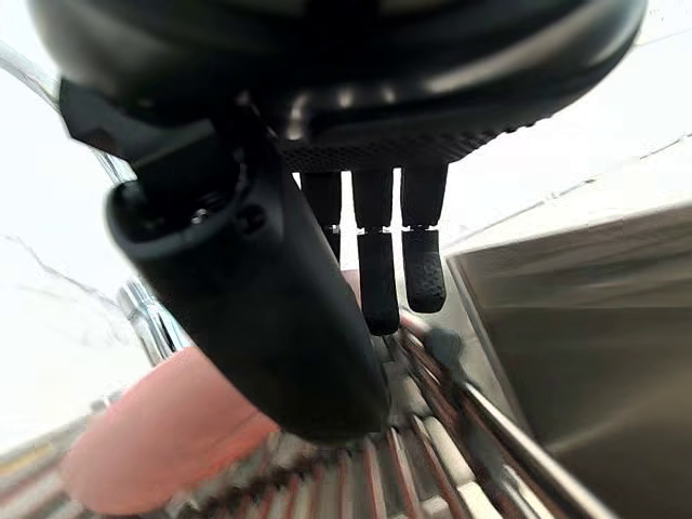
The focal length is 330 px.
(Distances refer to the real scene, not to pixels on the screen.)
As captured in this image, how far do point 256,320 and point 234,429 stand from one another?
0.369 feet

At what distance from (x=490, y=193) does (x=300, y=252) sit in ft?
1.59

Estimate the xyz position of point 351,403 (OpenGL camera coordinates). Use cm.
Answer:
(0.0, -3.0, -7.0)

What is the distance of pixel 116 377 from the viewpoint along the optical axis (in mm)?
455

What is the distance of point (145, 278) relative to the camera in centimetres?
5.1

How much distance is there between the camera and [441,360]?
0.438ft

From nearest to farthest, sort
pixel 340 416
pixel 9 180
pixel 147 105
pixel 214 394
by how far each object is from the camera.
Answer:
1. pixel 147 105
2. pixel 340 416
3. pixel 214 394
4. pixel 9 180

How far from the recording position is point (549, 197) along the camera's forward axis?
47.8cm

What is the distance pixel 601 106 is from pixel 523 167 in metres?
0.16

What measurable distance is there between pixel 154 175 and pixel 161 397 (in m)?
0.13

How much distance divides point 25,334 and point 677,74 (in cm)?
102.1

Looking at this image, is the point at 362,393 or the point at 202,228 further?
the point at 362,393

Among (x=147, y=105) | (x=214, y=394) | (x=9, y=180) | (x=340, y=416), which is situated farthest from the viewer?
(x=9, y=180)

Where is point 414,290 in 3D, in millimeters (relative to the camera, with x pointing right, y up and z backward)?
(25, -11, -133)

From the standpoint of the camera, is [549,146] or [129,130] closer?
[129,130]

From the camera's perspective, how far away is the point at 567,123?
487 millimetres

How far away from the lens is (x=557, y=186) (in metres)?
0.48

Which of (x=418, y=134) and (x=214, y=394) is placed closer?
(x=418, y=134)

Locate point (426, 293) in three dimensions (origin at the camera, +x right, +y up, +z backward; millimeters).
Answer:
(29, -12, -131)

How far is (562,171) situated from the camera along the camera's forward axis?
48.1 centimetres

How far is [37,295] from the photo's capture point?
0.45 metres

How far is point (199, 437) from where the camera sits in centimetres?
13.8

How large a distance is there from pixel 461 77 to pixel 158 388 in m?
0.16
